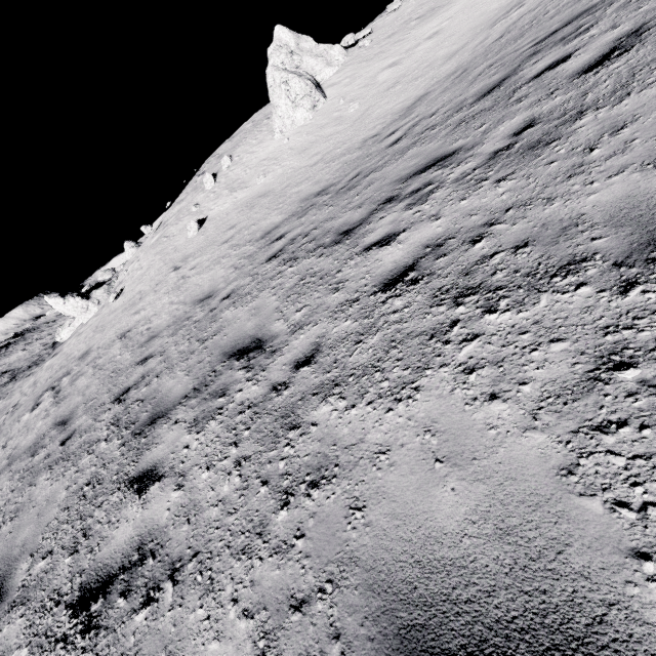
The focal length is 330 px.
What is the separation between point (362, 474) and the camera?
2.17 meters

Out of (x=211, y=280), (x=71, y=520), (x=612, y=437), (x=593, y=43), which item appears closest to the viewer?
(x=612, y=437)

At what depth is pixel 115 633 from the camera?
244 cm

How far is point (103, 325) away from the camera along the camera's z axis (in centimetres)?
1302

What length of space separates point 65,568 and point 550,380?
4800 millimetres

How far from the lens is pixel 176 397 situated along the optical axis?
4867mm

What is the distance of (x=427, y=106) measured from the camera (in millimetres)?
8305

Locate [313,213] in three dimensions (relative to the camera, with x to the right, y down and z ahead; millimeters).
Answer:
(-349, -2680, 7691)

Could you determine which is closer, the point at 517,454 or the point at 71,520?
the point at 517,454

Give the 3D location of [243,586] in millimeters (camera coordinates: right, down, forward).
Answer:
(-542, 1660, 2104)

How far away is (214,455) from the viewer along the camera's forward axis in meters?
3.33

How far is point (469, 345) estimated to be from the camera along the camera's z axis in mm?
2355

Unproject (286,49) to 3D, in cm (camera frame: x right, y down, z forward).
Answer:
(-206, -1383, 1630)

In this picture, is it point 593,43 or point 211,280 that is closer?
point 593,43

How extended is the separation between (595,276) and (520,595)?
74.0 inches

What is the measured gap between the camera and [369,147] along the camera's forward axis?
920cm

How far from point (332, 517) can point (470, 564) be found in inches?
34.3

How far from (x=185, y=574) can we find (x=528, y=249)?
12.1 feet

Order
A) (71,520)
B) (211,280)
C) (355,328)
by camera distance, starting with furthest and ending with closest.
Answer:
(211,280) → (71,520) → (355,328)

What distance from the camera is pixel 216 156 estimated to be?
61.0 feet

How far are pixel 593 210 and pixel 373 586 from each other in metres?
3.00

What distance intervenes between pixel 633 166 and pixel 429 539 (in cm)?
317

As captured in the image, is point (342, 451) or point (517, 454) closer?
point (517, 454)
